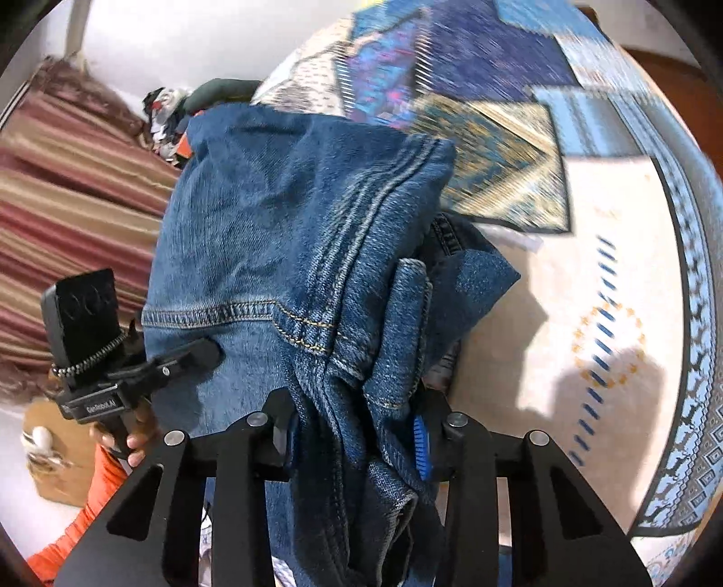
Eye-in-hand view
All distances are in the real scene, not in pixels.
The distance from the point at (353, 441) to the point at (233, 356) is 8.9 centimetres.
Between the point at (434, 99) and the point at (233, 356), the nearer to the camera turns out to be the point at (233, 356).
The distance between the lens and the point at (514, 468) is 6.0 centimetres.
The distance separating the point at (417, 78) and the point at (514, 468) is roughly 37.0 centimetres.
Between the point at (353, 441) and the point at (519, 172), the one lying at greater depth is the point at (519, 172).
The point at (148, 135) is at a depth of 133.8 centimetres.
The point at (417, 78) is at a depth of 25.2 centimetres.
